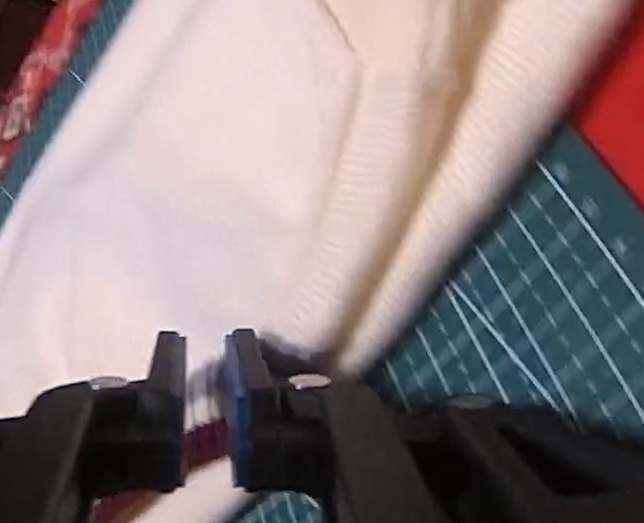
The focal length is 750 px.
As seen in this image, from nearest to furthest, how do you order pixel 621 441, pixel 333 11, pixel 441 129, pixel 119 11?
pixel 621 441
pixel 441 129
pixel 333 11
pixel 119 11

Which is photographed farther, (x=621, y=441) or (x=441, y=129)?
(x=441, y=129)

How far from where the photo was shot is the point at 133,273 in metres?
0.182

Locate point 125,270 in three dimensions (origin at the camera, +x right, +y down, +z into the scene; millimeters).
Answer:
(-50, 3, 185)

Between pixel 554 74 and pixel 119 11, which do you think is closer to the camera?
pixel 554 74

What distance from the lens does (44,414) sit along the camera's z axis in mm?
85

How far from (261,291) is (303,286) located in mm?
11

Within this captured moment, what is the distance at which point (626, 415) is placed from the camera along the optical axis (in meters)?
0.089

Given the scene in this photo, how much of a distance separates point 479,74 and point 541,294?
0.037 meters

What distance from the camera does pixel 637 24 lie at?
0.322 feet

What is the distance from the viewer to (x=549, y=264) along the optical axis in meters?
0.104

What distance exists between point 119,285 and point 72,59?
0.520ft

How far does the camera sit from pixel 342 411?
94 mm

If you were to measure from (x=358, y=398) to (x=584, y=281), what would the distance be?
1.36 inches

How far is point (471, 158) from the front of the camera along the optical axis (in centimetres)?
11.6

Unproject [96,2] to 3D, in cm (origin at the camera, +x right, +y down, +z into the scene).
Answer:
(-9.8, -11.4, 30.5)

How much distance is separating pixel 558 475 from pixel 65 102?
266 mm

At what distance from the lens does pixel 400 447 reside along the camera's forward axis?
8.3cm

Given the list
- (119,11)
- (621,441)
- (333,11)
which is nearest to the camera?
(621,441)

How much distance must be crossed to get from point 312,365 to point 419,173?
0.129 feet

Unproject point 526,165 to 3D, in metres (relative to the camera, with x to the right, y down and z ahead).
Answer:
(0.032, -0.014, 0.112)

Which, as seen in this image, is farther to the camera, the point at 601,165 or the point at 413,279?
the point at 413,279

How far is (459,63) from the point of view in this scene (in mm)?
118
